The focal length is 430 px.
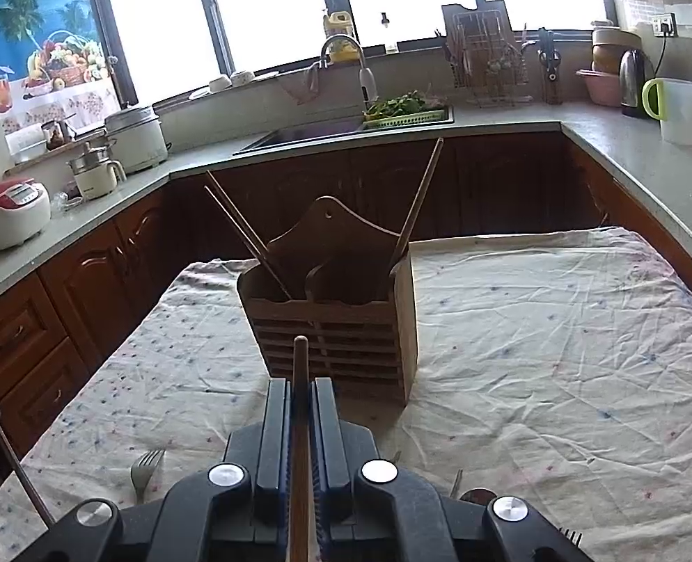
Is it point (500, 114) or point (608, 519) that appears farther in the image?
point (500, 114)

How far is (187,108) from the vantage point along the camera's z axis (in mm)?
2002

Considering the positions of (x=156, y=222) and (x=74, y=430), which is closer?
(x=74, y=430)

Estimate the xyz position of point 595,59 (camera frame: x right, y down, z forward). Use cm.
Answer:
(97.5, -82.3, 126.6)

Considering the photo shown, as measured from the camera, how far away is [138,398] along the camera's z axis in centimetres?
45.8

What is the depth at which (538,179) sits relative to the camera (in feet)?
4.086

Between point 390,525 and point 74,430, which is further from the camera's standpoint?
point 74,430

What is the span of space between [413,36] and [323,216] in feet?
5.728

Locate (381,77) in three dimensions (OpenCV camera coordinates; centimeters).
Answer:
(16.8, -86.4, 168.4)

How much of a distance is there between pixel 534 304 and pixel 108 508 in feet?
1.667

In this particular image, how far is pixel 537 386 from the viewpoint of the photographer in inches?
14.87

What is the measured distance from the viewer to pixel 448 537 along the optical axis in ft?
0.207

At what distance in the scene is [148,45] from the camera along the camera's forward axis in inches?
78.98

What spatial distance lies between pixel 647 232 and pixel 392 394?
568 millimetres

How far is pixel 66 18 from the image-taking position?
1.625m

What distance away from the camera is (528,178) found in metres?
1.254

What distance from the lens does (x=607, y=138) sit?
35.77 inches

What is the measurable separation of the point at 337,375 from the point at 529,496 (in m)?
0.210

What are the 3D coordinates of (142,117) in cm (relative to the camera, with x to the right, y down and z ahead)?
(-92.1, -76.1, 171.3)

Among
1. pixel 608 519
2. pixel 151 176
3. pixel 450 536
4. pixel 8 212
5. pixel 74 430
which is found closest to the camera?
pixel 450 536

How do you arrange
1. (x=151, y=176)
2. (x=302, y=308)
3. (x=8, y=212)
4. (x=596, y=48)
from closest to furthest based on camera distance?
1. (x=302, y=308)
2. (x=8, y=212)
3. (x=596, y=48)
4. (x=151, y=176)

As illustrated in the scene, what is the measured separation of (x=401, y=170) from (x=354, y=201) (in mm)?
202

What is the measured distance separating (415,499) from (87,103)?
2.474 meters
